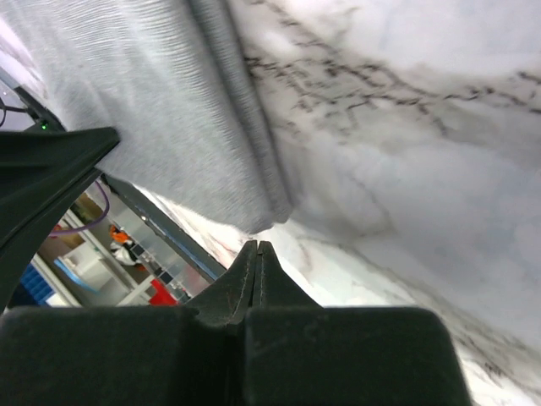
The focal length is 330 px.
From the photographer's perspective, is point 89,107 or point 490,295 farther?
point 89,107

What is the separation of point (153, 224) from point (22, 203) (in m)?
0.311

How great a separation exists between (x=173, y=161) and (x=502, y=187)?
0.122 m

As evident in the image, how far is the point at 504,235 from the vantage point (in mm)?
79

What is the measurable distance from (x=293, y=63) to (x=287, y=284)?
0.061 meters

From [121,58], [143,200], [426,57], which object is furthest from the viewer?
[143,200]

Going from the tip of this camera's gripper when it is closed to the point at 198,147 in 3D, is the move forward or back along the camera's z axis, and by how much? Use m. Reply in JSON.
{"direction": "back", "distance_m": 0.020}

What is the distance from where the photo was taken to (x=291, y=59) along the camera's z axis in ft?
0.290

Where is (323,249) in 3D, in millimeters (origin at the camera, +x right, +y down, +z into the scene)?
(23, 21, 152)

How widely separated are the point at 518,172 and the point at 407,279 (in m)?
0.065

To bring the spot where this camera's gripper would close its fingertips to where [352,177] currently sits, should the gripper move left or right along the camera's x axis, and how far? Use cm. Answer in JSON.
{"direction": "right", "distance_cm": 3.1}

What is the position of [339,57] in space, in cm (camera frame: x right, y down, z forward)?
(1.6, -3.5, 7.8)

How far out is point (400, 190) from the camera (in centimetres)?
9.3

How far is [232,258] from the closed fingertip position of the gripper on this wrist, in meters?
0.147

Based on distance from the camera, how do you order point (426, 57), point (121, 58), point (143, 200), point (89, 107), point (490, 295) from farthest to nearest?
point (143, 200) → point (89, 107) → point (121, 58) → point (490, 295) → point (426, 57)

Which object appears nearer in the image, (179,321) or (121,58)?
(179,321)

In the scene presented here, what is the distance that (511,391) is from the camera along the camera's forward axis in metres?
0.124

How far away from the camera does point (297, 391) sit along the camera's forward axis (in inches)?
1.15

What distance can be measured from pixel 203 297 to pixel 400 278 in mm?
77

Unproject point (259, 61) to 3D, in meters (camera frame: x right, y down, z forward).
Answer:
(-0.004, -0.042, 0.098)

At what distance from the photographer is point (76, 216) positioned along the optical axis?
239.1 cm

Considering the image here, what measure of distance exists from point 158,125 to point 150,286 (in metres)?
2.159

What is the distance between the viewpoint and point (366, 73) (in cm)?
7.5

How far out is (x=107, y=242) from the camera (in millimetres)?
2262

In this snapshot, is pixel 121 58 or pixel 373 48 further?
pixel 121 58

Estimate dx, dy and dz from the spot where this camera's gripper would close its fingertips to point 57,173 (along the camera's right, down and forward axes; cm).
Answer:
(-10.1, -3.5, 1.5)

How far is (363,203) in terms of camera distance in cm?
10.9
